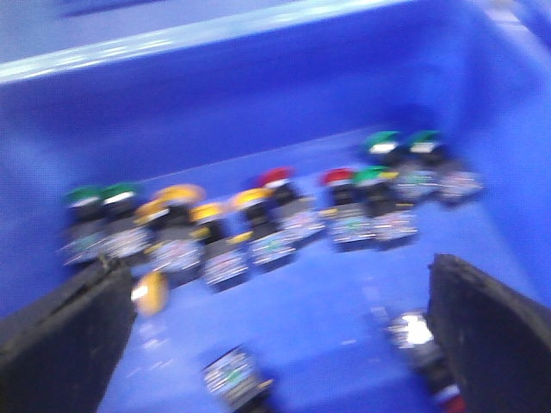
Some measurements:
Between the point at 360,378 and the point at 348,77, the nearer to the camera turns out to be the point at 360,378.
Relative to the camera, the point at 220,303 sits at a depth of 378 mm.
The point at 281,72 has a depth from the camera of 371 mm.
